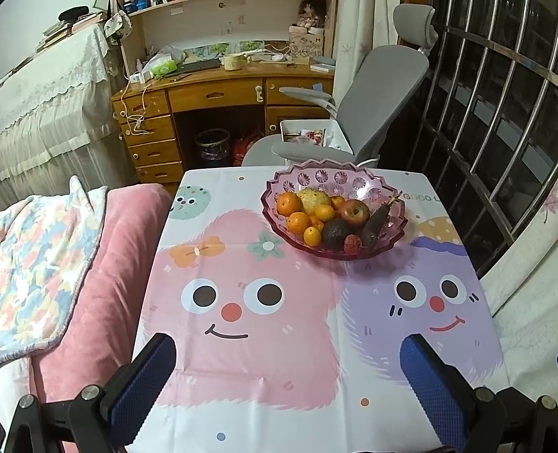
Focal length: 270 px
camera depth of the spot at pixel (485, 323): 0.377 m
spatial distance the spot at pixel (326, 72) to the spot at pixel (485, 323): 1.222 m
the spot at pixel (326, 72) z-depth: 1.146 m
